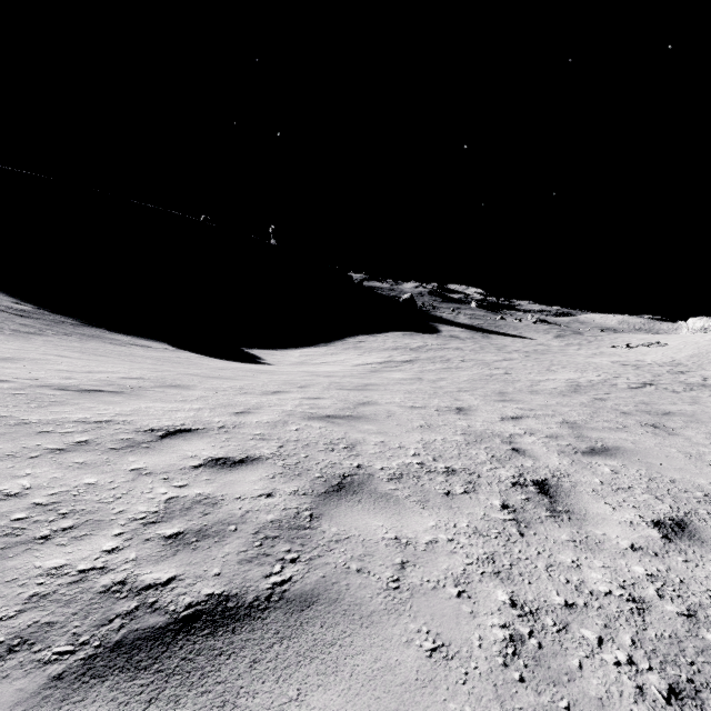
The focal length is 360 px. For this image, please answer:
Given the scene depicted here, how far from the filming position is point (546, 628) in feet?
6.09

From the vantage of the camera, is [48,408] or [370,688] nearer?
[370,688]

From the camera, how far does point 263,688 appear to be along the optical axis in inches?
54.1

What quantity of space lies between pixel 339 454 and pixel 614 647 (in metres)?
2.73

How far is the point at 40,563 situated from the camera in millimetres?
1868

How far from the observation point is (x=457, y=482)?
3662mm

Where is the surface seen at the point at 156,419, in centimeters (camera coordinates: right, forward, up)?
(-257, 459, -82)

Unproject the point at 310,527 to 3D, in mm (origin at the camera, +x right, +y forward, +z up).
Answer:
(-319, 2521, -1217)

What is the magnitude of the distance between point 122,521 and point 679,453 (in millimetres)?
7504

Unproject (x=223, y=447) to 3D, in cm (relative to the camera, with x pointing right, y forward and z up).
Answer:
(-143, 386, -99)

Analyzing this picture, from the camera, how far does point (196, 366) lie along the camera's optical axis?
570 inches

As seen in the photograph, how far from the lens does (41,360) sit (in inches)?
345

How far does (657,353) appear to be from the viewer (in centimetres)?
3388

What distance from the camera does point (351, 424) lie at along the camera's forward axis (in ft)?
17.8

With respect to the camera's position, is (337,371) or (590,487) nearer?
(590,487)

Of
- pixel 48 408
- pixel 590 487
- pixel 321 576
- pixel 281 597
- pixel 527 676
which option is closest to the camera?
pixel 527 676

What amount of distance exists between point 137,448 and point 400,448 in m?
2.95

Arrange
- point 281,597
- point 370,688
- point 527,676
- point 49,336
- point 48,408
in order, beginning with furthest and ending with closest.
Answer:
point 49,336 → point 48,408 → point 281,597 → point 527,676 → point 370,688

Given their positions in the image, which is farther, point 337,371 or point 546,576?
point 337,371

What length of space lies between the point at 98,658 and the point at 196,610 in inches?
15.2

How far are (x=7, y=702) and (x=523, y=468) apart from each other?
14.9ft

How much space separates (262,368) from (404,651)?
1614cm

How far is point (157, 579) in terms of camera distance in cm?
186
